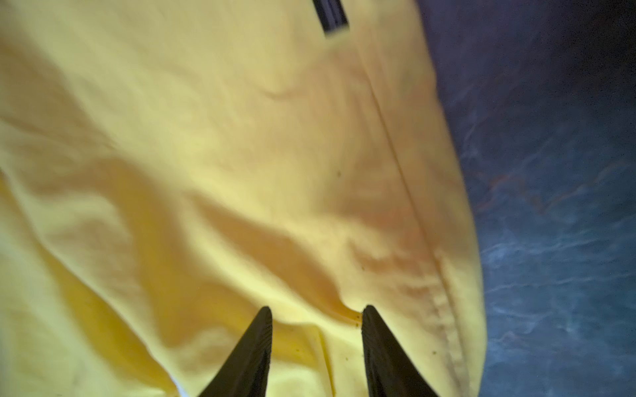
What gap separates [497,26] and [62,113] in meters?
0.244

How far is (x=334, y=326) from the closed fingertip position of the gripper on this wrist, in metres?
0.060

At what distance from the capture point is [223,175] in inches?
5.05

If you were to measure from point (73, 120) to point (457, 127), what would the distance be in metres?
0.221

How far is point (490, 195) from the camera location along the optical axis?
0.121 m

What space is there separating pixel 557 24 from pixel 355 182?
119 millimetres

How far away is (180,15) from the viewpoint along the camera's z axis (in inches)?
4.65

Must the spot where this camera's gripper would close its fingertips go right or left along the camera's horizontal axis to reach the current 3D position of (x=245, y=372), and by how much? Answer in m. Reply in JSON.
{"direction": "left", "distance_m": 0.018}

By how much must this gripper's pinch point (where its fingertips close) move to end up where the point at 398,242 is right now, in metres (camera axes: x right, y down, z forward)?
(0.051, -0.024, 0.037)

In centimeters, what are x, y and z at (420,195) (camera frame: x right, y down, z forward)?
(6.0, 0.1, 12.7)

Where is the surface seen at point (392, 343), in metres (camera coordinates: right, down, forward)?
(0.025, 0.045, 0.072)

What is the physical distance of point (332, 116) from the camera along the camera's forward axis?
0.121 metres

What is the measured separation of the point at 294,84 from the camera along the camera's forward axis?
11.8cm

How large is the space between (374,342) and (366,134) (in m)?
0.092

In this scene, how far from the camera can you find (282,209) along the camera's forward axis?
13.1 cm

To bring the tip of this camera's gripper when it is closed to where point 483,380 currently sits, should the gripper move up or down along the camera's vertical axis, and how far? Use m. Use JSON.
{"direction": "down", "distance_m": 0.054}

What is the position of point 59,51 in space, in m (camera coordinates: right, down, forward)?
(-0.147, -0.077, 0.128)

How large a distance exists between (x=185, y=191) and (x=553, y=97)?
202mm

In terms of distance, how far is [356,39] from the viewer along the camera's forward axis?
116 millimetres

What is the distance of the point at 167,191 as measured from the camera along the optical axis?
0.439 feet

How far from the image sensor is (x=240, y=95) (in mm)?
121

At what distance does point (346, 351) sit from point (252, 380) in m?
0.102
